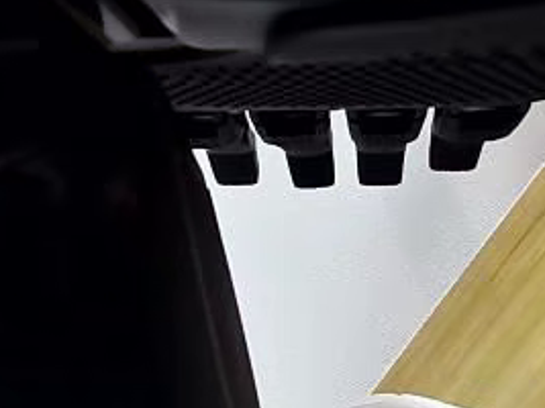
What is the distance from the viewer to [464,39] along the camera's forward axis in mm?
63

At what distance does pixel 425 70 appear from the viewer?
2.77 inches

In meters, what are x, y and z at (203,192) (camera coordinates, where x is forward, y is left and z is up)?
(0.073, 0.008, 0.001)

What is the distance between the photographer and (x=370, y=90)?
7.5cm

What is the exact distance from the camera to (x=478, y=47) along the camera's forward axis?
6.5cm

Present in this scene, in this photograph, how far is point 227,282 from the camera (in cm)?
7.6

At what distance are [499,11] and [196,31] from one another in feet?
0.094

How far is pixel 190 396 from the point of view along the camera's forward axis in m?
0.061

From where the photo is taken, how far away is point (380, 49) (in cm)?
6.5

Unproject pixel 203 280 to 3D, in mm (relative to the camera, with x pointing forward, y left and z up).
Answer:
(67, 7, -8)

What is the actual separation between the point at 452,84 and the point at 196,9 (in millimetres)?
32

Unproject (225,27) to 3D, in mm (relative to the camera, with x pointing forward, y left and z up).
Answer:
(61, 4, 17)

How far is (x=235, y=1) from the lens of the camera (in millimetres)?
58

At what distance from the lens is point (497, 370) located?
0.617ft
